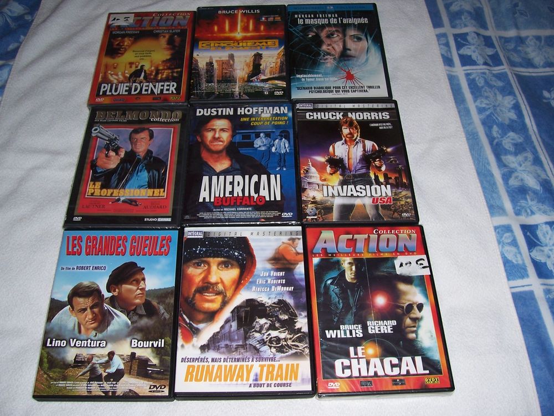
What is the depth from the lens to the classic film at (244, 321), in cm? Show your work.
Opposite edges: (244, 227), (244, 397)
Real span across the view ~ 18.4 cm
Apparent span = 397 - 227 = 170 px
Focal length ~ 540 px
Depth = focal length * real span / apparent span = 540 * 18.4 / 170 = 58.4 cm
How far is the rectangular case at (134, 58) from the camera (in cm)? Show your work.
Opposite edges: (97, 56), (191, 56)
Real span across the view ~ 13.5 cm
Apparent span = 191 - 97 = 94 px
Depth = focal length * real span / apparent span = 540 * 13.5 / 94 = 77.6 cm
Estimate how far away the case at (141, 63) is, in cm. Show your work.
Opposite edges: (96, 59), (190, 59)
Real span across the view ~ 13.6 cm
Apparent span = 190 - 96 = 94 px
Depth = focal length * real span / apparent span = 540 * 13.6 / 94 = 78.1 cm
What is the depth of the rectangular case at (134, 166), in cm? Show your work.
Opposite edges: (76, 166), (184, 166)
Real span across the view ~ 13.7 cm
Apparent span = 184 - 76 = 108 px
Depth = focal length * real span / apparent span = 540 * 13.7 / 108 = 68.5 cm
